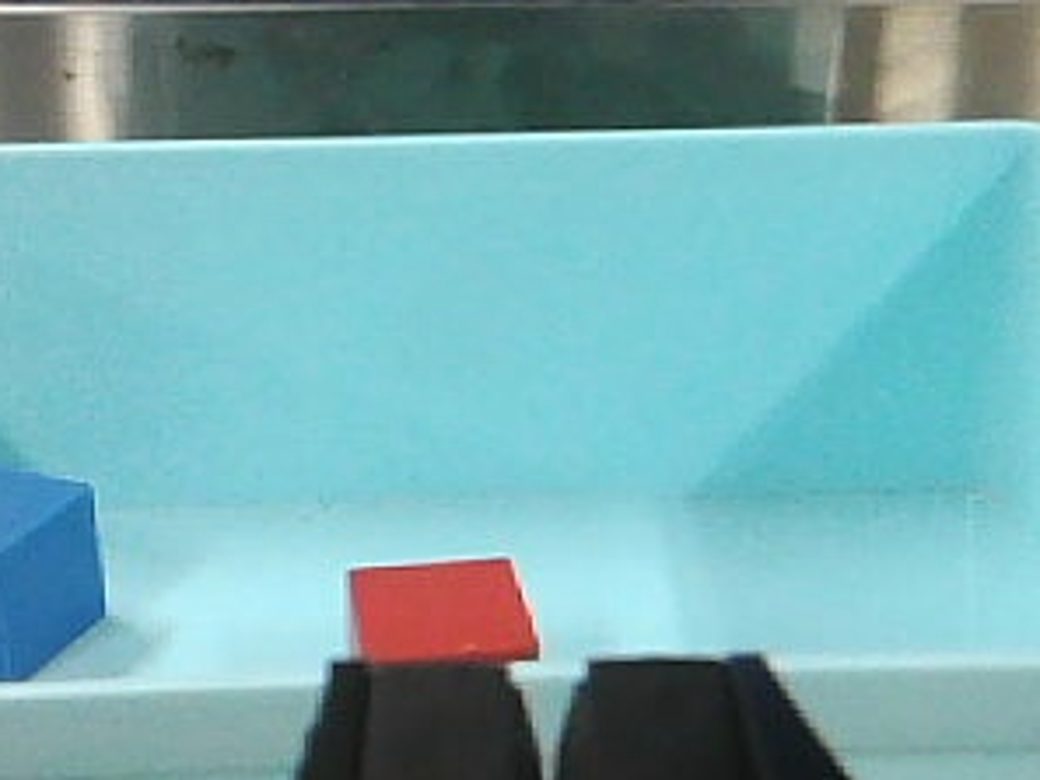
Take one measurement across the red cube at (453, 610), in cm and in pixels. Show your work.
Actual span ~ 3.6 cm
Edges: (351, 610), (530, 610)
Span in pixels = 530 - 351 = 179 px
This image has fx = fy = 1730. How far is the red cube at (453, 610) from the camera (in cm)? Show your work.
Depth = focal length * actual span / span in pixels = 1730 * 3.6 / 179 = 34.8 cm
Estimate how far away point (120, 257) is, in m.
0.427
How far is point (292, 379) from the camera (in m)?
0.439
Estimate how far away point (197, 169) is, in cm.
42.0
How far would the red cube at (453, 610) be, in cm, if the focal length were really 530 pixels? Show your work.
Depth = focal length * actual span / span in pixels = 530 * 3.6 / 179 = 10.7 cm
